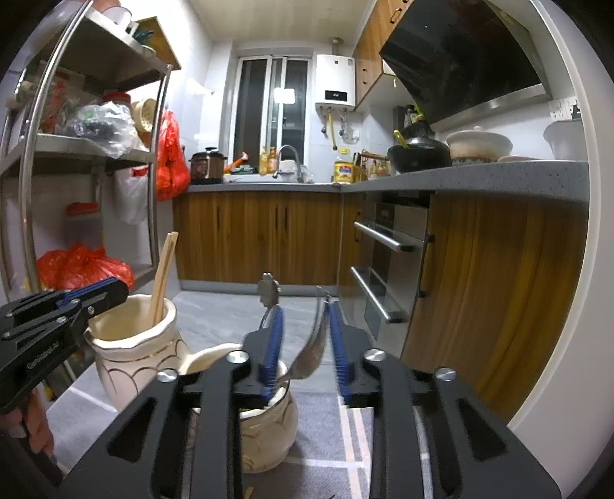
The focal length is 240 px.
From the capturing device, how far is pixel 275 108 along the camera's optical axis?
1.941 m

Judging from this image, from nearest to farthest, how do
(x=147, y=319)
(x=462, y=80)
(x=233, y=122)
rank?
(x=147, y=319) < (x=462, y=80) < (x=233, y=122)

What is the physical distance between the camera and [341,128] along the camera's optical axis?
6.132 feet

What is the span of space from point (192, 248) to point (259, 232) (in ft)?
1.657

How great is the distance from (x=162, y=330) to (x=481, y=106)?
126.3 cm

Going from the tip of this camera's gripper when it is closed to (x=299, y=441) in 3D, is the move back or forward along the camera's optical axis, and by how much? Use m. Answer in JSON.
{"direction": "forward", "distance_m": 0.041}

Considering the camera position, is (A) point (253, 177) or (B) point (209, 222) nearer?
(B) point (209, 222)

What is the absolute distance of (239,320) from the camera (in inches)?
51.56

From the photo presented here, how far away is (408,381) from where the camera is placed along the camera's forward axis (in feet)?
0.211

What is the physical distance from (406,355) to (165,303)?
589 millimetres

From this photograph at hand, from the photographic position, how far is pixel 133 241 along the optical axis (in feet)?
3.302

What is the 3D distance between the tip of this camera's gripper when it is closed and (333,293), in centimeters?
156.4

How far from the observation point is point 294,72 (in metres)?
1.854

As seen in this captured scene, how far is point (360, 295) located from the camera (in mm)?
1049

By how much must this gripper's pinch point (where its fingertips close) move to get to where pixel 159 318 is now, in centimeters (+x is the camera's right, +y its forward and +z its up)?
(-12.1, 3.0, -1.6)

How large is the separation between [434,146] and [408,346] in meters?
0.795

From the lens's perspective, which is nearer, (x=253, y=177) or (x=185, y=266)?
(x=185, y=266)

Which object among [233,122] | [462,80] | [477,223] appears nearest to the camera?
[477,223]

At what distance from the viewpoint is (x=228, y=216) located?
4.901 ft

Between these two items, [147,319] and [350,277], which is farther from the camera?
[350,277]

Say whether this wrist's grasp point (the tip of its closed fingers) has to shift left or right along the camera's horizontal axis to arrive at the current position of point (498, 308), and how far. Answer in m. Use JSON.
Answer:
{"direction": "right", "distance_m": 0.280}

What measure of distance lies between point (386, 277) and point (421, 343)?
0.302 meters

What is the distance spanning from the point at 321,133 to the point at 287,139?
0.331 m

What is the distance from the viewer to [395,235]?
26.57 inches

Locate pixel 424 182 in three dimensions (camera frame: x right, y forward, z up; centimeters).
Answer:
(25.2, 45.1, 15.4)

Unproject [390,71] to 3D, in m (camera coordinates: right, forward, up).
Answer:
(0.505, 1.063, 1.112)

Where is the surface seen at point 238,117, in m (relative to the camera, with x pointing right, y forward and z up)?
(-0.668, 1.942, 1.309)
